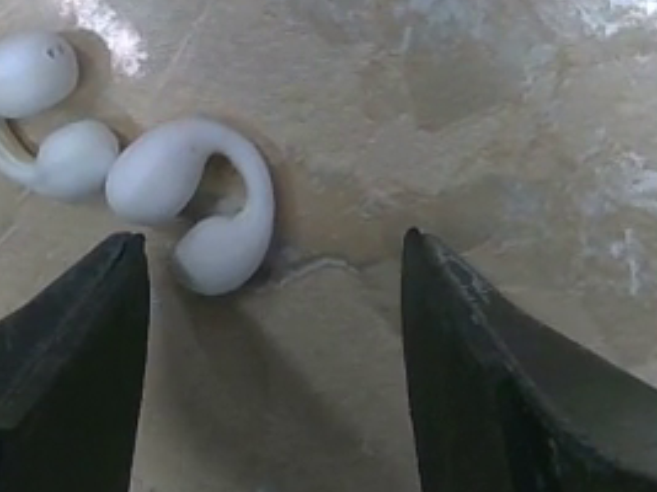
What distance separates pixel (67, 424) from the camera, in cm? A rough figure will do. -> I'd say 10cm.
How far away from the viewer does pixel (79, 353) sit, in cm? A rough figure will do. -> Maybe 10cm.
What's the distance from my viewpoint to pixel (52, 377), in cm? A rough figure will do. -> Somewhere near 9cm.
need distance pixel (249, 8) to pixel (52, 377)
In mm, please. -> I'd say 78mm.
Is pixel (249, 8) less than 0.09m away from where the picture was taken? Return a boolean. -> false
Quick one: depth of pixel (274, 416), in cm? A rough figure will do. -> 16cm from the camera.
